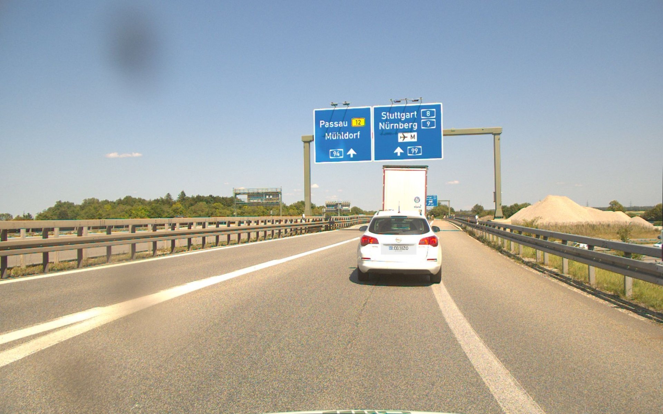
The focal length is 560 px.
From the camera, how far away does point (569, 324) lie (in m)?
7.79

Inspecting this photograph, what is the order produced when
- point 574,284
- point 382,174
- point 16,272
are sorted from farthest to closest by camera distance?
point 382,174, point 16,272, point 574,284

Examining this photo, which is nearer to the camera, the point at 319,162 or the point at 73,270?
the point at 73,270

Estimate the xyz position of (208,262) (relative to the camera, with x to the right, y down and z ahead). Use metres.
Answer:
(-3.69, 1.60, 15.96)

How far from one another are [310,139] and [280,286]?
3379 centimetres

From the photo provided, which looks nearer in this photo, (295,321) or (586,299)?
(295,321)

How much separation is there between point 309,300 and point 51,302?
4097 millimetres

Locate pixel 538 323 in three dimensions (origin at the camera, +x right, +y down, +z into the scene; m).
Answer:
(2.82, 1.59, 7.81)

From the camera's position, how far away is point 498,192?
4156 centimetres

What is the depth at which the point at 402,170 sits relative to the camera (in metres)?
32.3

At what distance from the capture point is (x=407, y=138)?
140 ft

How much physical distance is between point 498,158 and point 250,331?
37.4 meters

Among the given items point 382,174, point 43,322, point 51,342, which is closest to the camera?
point 51,342

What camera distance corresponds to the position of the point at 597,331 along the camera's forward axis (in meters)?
7.31

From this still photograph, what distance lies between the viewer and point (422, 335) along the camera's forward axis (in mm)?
7048

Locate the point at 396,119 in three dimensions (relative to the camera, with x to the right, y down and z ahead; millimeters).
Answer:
(4563, -6141, 42763)

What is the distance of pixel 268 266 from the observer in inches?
587

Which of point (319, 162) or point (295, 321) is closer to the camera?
point (295, 321)

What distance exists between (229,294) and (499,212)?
3469 centimetres

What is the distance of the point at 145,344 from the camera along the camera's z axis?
609 cm

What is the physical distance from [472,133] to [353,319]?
119ft

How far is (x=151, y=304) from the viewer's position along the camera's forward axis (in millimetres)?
8621

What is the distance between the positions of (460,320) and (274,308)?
9.10 feet
